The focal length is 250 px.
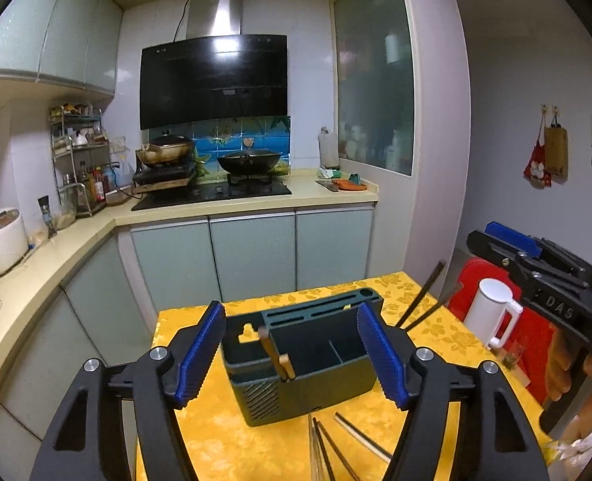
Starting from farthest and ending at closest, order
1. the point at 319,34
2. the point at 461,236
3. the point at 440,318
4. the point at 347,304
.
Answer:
the point at 461,236
the point at 319,34
the point at 440,318
the point at 347,304

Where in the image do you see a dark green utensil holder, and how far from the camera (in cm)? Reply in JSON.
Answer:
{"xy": [310, 359], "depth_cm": 30.6}

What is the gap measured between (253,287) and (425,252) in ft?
2.597

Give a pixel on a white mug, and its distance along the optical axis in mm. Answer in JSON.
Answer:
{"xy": [495, 315], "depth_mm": 549}

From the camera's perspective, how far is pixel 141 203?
3.254 ft

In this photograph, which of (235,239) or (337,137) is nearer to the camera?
(235,239)

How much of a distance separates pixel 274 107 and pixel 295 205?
2.081ft

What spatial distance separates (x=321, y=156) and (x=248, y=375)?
1.436 metres

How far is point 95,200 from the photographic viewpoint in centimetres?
96.9

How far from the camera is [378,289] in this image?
0.594 metres

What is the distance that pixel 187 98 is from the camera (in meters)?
1.072

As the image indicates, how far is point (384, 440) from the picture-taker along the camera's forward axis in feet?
0.809

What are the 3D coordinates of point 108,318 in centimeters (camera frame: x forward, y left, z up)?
(71.0, 72.2, -29.7)

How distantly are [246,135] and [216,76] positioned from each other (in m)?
0.413

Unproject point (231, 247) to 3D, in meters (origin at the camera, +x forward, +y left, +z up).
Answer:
(1.026, 0.275, -0.028)

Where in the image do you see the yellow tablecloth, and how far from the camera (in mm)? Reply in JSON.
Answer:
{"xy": [218, 438], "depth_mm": 251}

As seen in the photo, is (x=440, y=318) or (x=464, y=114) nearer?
(x=440, y=318)

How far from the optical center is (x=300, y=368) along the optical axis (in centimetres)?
30.4

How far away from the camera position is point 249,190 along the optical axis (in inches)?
44.65

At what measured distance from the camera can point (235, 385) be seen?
22.7cm
